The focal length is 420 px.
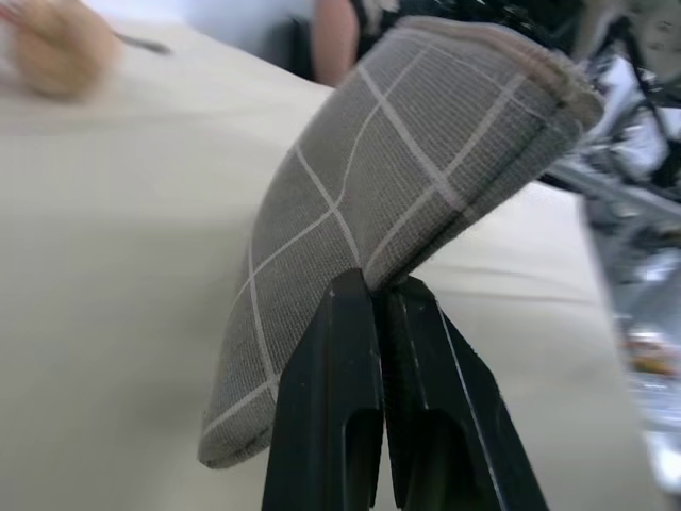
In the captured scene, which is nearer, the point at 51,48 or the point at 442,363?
the point at 442,363

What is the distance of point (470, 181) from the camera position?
7.2cm

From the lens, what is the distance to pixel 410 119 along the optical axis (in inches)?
3.91

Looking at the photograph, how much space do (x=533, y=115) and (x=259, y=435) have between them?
88 millimetres

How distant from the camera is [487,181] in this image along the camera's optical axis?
0.070 m

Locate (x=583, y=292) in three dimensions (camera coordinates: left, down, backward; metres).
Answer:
(-0.209, 0.030, -0.350)

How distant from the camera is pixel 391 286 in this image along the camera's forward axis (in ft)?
0.255

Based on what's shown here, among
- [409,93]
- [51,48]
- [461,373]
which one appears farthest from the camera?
[51,48]

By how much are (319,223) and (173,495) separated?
3.14 inches

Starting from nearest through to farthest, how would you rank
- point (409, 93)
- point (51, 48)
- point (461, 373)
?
1. point (461, 373)
2. point (409, 93)
3. point (51, 48)

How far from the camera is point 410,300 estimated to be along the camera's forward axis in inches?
2.85

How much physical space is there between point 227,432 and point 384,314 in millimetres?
57

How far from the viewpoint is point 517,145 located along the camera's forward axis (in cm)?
6.8

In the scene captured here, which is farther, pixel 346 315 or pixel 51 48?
pixel 51 48

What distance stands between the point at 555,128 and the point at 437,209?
2.3cm

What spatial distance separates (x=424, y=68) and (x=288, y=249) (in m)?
0.063

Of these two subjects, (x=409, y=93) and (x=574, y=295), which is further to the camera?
(x=574, y=295)

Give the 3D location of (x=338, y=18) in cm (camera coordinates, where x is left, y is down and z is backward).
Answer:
(-0.2, -52.9, -91.8)

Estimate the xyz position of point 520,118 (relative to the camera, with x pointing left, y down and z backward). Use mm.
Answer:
(-31, -23, -69)

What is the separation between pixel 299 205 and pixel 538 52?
0.083 metres

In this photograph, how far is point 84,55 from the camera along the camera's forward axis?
301 mm

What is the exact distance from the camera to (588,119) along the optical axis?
66 millimetres

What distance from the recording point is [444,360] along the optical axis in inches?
2.54
